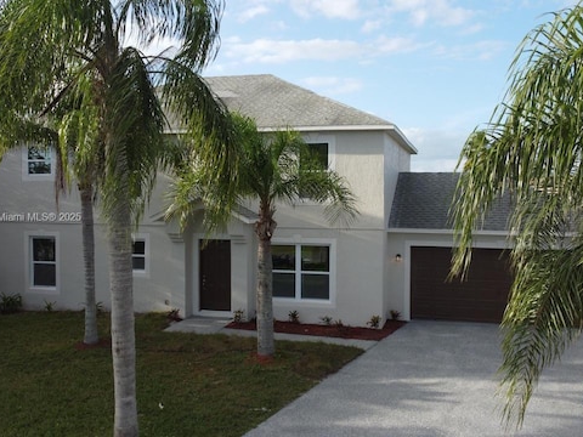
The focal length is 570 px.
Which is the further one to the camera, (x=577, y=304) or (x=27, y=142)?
(x=27, y=142)

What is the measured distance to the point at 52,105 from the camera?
6916mm

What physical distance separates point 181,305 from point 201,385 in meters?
6.37

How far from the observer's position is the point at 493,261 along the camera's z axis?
51.2ft

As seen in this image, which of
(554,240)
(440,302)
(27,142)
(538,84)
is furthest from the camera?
(440,302)

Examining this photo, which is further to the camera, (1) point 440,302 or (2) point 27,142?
(1) point 440,302

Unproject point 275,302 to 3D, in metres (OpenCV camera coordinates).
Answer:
(-0.45, 2.35, 15.96)

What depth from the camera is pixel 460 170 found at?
507 cm

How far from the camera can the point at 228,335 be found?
14037mm

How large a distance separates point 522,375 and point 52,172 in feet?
51.4

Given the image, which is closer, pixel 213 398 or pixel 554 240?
pixel 554 240

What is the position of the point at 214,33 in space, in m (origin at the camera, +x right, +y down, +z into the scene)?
(-1.03, -2.48, 7.71)

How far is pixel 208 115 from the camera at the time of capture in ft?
24.2

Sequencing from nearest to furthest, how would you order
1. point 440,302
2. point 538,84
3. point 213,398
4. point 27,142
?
point 538,84, point 213,398, point 27,142, point 440,302

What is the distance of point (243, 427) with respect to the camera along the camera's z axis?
324 inches

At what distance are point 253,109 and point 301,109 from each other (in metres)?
1.54

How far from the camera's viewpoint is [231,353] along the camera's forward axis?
12.2m

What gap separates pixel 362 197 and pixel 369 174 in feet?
2.12

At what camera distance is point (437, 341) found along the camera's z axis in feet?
44.8

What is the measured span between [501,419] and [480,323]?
7.50 meters

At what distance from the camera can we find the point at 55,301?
17.7 m

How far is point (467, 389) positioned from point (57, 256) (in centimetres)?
1287

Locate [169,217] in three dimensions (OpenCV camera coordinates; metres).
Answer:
(-3.06, -0.02, 14.55)
